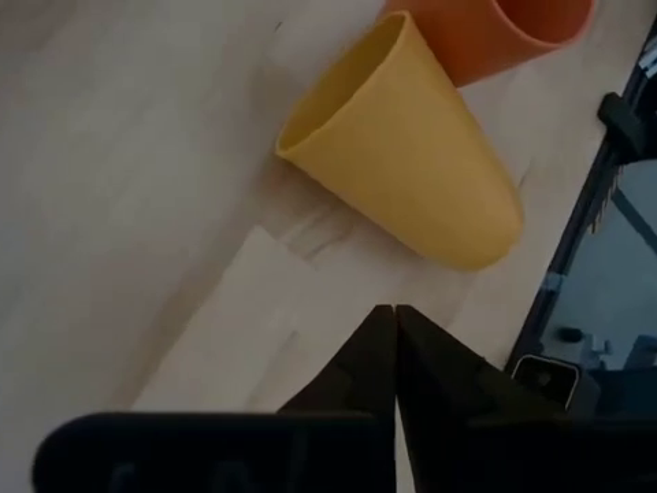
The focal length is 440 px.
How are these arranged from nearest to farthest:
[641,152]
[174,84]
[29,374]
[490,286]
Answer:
1. [29,374]
2. [174,84]
3. [490,286]
4. [641,152]

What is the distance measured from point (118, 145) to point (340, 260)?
124 mm

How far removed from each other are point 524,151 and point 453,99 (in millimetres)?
148

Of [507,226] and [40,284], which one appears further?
[507,226]

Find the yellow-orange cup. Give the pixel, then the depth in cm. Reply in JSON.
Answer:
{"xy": [401, 151], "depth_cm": 18.2}

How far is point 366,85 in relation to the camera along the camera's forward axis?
0.544 feet

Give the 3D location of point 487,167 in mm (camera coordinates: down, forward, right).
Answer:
(-38, 211, 78)

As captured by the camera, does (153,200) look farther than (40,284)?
Yes

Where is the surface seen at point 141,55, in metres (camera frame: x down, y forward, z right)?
(-0.091, 0.216, -0.088)

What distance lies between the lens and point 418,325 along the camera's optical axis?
0.09 metres

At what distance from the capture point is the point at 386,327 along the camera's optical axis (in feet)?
0.29

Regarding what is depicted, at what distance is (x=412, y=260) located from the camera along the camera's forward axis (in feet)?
0.89

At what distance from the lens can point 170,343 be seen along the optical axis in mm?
213

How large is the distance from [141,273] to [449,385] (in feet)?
0.59

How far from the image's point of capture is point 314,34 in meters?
0.25

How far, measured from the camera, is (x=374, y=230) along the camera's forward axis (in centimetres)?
26.1

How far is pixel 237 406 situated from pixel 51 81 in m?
0.17

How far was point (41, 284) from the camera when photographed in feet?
0.64
